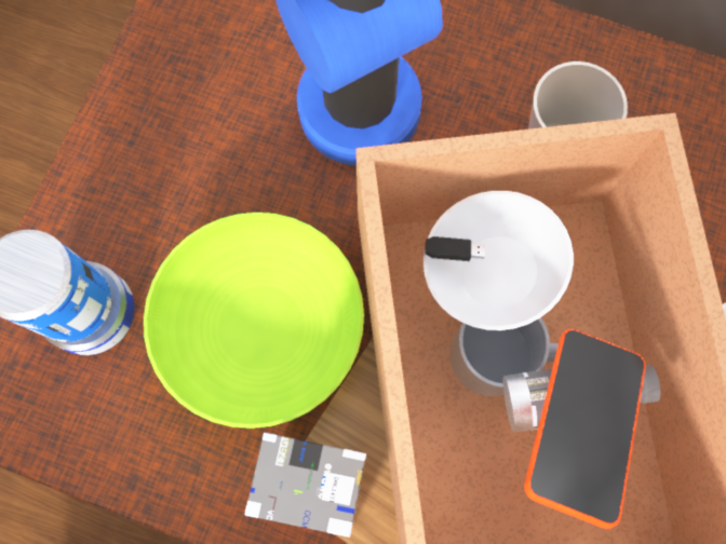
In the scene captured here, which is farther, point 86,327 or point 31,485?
point 31,485

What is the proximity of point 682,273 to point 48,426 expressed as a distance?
578mm

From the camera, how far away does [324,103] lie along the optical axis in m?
0.764

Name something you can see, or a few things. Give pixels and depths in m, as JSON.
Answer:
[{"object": "phone", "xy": [587, 430], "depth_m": 0.576}, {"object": "mug", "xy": [499, 354], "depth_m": 0.737}, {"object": "box", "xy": [306, 485], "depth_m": 0.592}, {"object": "bowl", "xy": [509, 263], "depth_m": 0.678}]

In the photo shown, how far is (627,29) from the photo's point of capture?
0.833 meters

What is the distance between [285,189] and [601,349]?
351 mm

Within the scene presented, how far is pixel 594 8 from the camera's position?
94.9 centimetres

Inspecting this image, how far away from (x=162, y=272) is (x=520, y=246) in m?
0.323

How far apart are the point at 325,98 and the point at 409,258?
0.175 m

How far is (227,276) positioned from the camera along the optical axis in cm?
75.6

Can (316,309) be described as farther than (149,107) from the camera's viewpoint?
No

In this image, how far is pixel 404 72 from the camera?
78.2cm

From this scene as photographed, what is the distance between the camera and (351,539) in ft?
2.300

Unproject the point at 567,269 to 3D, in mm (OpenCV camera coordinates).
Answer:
(167, -2, 631)

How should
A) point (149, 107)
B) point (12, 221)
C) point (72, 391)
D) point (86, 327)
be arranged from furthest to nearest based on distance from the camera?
point (12, 221), point (149, 107), point (72, 391), point (86, 327)

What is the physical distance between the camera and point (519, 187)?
71.2cm

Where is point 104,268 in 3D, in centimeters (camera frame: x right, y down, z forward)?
(-24.2, -0.4, 73.3)

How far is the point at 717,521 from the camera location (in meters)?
0.604
